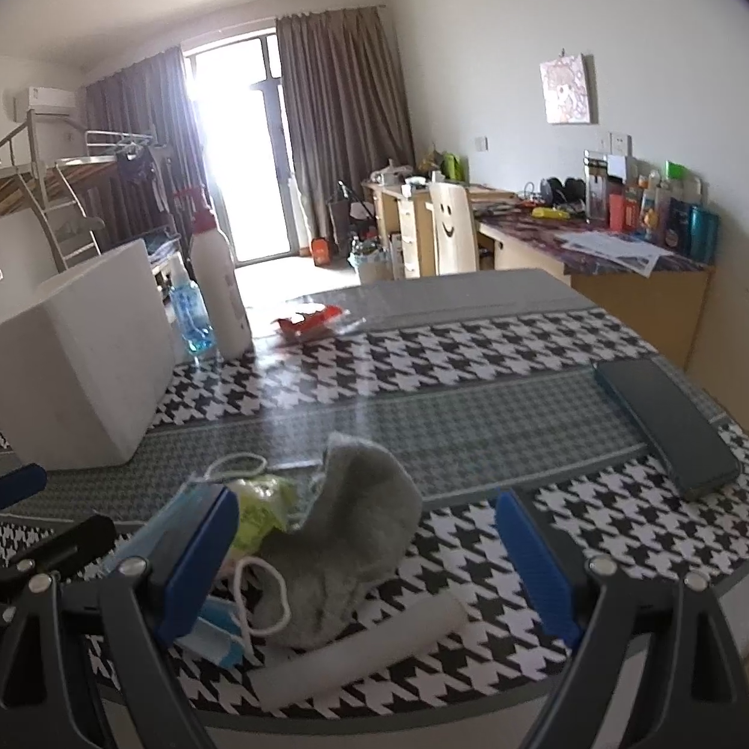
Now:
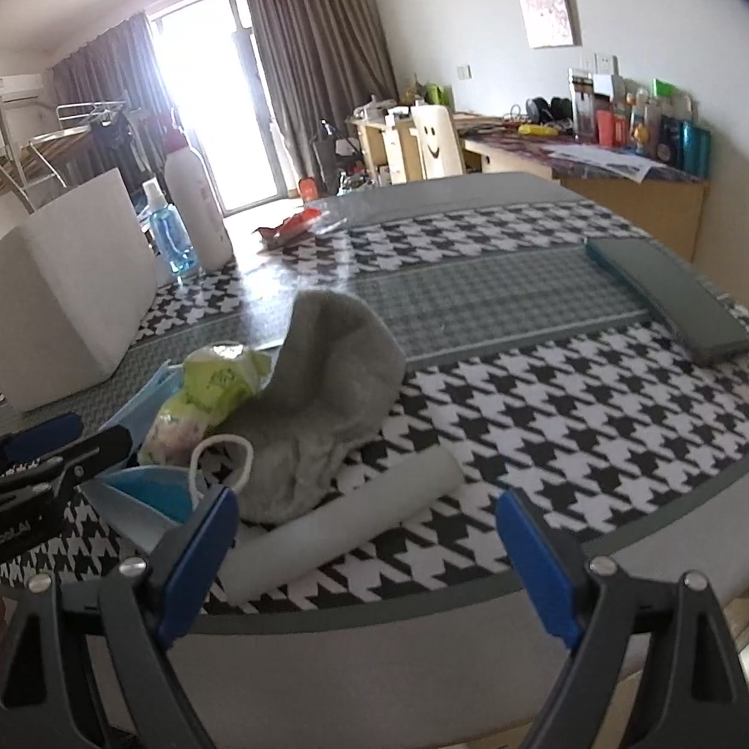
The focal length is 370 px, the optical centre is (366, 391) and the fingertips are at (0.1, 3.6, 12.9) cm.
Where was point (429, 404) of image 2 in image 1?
[441, 547]
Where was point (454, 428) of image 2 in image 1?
[461, 571]
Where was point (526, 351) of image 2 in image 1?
[531, 495]
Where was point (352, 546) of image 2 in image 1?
[371, 672]
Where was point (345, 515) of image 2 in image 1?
[366, 646]
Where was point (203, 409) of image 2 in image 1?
[240, 546]
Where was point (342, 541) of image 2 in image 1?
[362, 667]
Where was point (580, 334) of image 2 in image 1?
[581, 475]
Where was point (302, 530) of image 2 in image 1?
[328, 656]
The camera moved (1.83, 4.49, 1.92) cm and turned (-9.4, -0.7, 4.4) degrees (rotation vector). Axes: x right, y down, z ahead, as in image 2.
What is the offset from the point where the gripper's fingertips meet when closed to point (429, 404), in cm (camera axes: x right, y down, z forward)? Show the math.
Match in image 1: (441, 547)
Lens distortion: too large to triangulate
Depth by eye ≈ 18.3 cm
Right of the camera = (x − centre x) × depth / focal length = (429 − 366) × 18.3 / 370 = 3.1 cm
Down from the camera = (y − centre y) × depth / focal length = (404 − 391) × 18.3 / 370 = 0.6 cm
From the fingertips = (right, down, depth) − fingertips = (3.1, 0.6, 18.3) − (0.1, 3.6, 12.9) = (3.0, -3.0, 5.4) cm
Between the fingers? no
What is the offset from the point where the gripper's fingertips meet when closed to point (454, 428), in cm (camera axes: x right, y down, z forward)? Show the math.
Match in image 1: (461, 571)
Lens distortion: too large to triangulate
Depth by eye ≈ 17.0 cm
Right of the camera ≈ 4.2 cm
Down from the camera ≈ 1.7 cm
From the fingertips = (right, down, depth) − fingertips = (4.2, 1.7, 17.0) − (0.1, 3.6, 12.9) = (4.1, -1.9, 4.1) cm
Between the fingers? no
